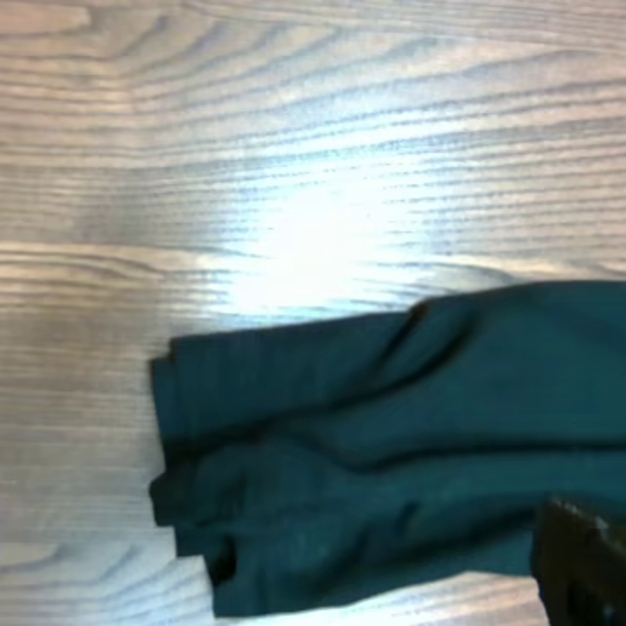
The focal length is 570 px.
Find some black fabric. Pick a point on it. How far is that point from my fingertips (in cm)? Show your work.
Where the fingertips would meet: pixel (262, 514), depth ≈ 9.5 cm
Black fabric: pixel (376, 435), depth ≈ 30.3 cm
Ahead = object depth − fingertip depth = 30.3 − 9.5 = 20.8 cm
Right of the fingertips ≈ 5.9 cm
Down from the fingertips ≈ 3.1 cm
Total distance = √(ahead² + right² + down²) = √(20.8² + 5.9² + 3.1²) = 21.8 cm
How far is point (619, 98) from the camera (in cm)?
32.0
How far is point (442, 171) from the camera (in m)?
0.31
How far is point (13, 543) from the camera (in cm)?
30.2
